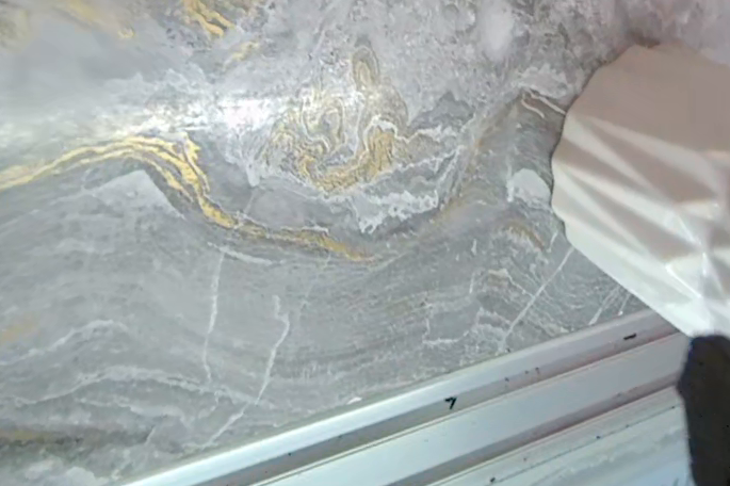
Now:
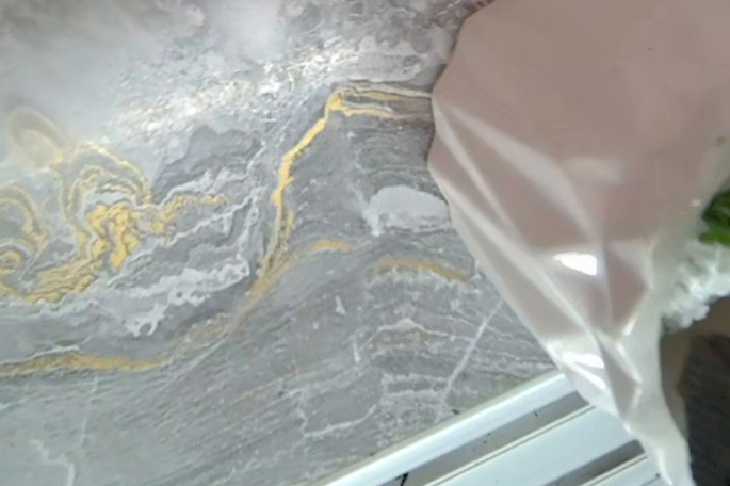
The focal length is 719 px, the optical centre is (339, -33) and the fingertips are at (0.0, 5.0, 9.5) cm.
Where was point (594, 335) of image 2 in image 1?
[709, 254]
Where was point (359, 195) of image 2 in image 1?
[509, 169]
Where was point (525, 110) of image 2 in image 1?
[661, 122]
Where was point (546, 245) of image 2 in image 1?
[682, 201]
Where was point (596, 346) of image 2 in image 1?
[708, 261]
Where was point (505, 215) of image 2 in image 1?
[647, 183]
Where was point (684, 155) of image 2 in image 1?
out of view
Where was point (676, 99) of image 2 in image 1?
out of view
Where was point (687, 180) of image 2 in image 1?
out of view
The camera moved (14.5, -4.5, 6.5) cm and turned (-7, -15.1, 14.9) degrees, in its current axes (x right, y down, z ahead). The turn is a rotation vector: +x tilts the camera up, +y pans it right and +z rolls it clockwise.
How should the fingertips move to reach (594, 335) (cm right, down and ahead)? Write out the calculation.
Same point in image 1: (709, 254)
Lens distortion: small
Without the rotation = (709, 254) rotated by (7, 15.1, -14.9) degrees = (1038, 58)
Disparity in x = 1038 - 594 = 444 px
Pixels from centre = 1038 - 339 = 699 px
Depth = (focal length * move right - pixels from centre * move ahead) / disparity = (719 * 14.5 - 699 * 6.5) / 444 = (10425.5 - 4543.5) / 444 = 5882 / 444 = 13.2 cm
Right of the camera ≈ 4.7 cm
Down from the camera ≈ 6.3 cm
Offset = (right, down, depth) - fingertips = (4.7, 6.3, 13.2) - (0.0, 5.0, 9.5) = (4.7, 1.3, 3.7) cm
Would closing now pinch that exact spot? no
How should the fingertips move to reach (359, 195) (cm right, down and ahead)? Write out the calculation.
Same point in image 1: (509, 169)
Lens distortion: small
Without the rotation = (509, 169) rotated by (7, 15.1, -14.9) degrees = (760, 14)
Disparity in x = 760 - 359 = 401 px
Pixels from centre = 760 - 339 = 421 px
Depth = (focal length * move right - pixels from centre * move ahead) / disparity = (719 * 14.5 - 421 * 6.5) / 401 = (10425.5 - 2736.5) / 401 = 7689 / 401 = 19.2 cm
Right of the camera ≈ 0.5 cm
Down from the camera ≈ 5.7 cm
Offset = (right, down, depth) - fingertips = (0.5, 5.7, 19.2) - (0.0, 5.0, 9.5) = (0.5, 0.7, 9.7) cm
Would closing now pinch that exact spot? no
